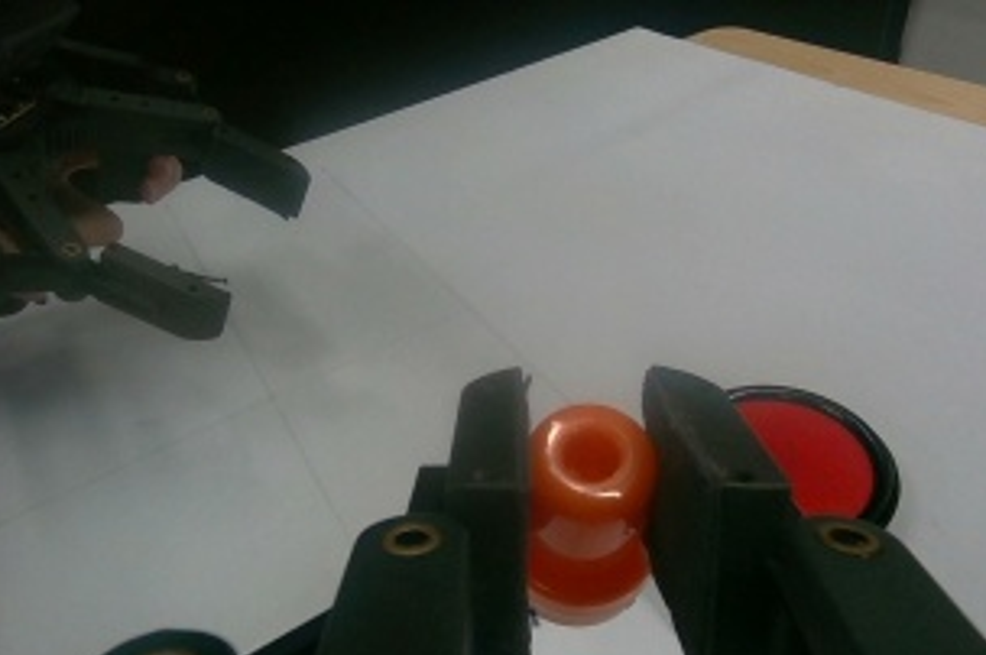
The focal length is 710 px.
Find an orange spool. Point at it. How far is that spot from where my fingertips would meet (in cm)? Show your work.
Where the fingertips would meet: at (580, 429), depth ≈ 11.2 cm
Orange spool: at (595, 465), depth ≈ 9.4 cm
Forward = object depth - fingertip depth = 9.4 - 11.2 = -1.8 cm
Right of the fingertips ≈ 0.1 cm
Down from the fingertips ≈ 0.4 cm
Total distance = √(forward² + right² + down²) = √((-1.8)² + 0.1² + 0.4²) = 1.8 cm
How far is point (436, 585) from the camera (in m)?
0.064
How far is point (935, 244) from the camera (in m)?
0.305
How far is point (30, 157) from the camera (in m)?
0.230
